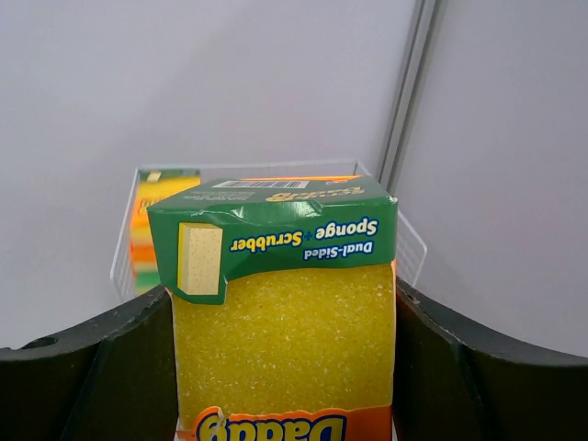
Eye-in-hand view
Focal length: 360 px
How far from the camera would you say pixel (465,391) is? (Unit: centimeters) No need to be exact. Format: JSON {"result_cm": 6}
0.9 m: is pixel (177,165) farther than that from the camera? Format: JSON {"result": false}
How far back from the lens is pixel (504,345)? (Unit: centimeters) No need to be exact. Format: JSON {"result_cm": 7}
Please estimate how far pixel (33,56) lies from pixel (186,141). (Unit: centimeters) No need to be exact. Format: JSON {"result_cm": 21}
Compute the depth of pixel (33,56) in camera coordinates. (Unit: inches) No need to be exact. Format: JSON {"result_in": 17}
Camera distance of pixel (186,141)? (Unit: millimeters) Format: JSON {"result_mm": 544}
